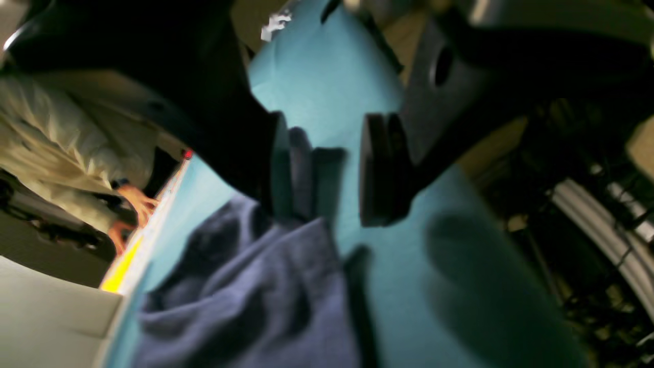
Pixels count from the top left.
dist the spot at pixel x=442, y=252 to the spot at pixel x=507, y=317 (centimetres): 3.0
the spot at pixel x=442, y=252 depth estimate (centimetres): 11.4
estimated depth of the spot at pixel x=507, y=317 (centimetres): 8.9
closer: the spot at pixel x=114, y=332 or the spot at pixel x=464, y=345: spot at pixel x=464, y=345
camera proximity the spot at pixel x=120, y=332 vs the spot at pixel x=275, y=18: spot at pixel x=120, y=332
